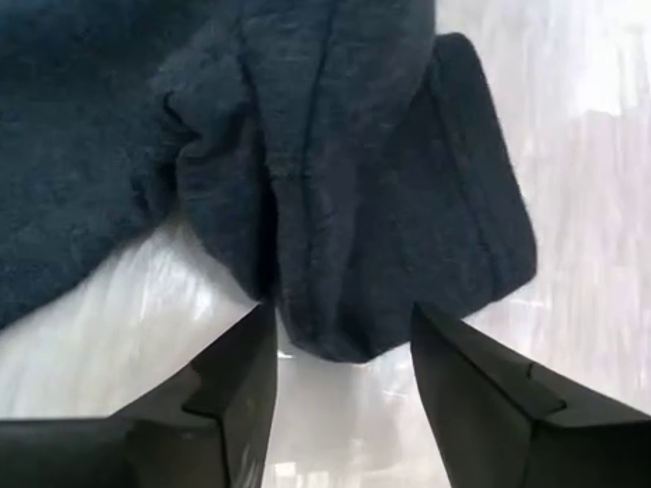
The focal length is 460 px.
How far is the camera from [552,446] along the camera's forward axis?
2.24 inches

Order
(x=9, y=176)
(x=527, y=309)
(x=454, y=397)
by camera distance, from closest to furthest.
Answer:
(x=454, y=397), (x=9, y=176), (x=527, y=309)

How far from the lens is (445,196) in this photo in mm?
160

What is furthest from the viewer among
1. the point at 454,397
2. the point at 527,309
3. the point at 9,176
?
the point at 527,309

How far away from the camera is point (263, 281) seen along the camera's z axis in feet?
0.448

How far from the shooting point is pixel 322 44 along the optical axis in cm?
12.8

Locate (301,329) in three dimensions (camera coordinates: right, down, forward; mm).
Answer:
(-7, 25, 133)

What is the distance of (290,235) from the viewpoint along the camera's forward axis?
0.422 ft

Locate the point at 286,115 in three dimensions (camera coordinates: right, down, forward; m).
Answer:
(-0.011, -0.036, 0.126)

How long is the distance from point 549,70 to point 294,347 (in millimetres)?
172

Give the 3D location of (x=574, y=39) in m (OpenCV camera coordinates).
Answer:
(0.118, -0.097, 0.223)

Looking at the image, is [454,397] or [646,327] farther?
[646,327]

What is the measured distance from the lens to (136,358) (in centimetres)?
12.9

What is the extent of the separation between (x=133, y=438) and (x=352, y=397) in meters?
0.118

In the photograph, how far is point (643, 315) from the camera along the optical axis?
19.6 centimetres

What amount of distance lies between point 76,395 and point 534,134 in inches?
7.82

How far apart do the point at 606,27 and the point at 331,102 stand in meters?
0.185

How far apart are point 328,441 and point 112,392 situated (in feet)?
0.221

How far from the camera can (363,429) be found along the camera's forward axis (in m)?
0.147

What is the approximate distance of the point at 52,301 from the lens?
125mm

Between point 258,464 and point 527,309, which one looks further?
point 527,309

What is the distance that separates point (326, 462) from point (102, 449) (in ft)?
0.393

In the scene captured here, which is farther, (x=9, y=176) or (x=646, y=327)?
(x=646, y=327)
